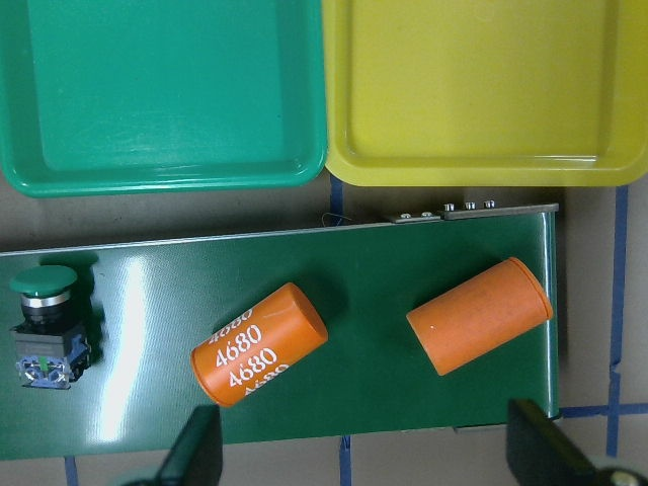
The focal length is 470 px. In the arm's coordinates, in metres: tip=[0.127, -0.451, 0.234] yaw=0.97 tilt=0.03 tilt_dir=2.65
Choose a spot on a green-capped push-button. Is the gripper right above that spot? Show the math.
Green-capped push-button: at (46, 280)
Where the gripper would land: (345, 310)
Error right in the image ≈ -0.202 m
Error up in the image ≈ 0.026 m
Image right, in the arm's axes = (cos(yaw), sin(yaw)) = (cos(0.97), sin(0.97)) = (0.565, 0.825)
Image up, in the arm's axes = (-sin(yaw), cos(yaw)) = (-0.825, 0.565)
Move = error right · image right + error up · image up = -0.202 · (0.565, 0.825) + 0.026 · (-0.825, 0.565) = (-0.136, -0.152) m
Goal = tip + move = (0.127, -0.451) + (-0.136, -0.152) = (-0.009, -0.603) m
Distance to move = √((-0.136)² + (-0.152)²) = 0.204 m
Lined up (within 0.02 m)? 0.204 ≥ 0.02, so no
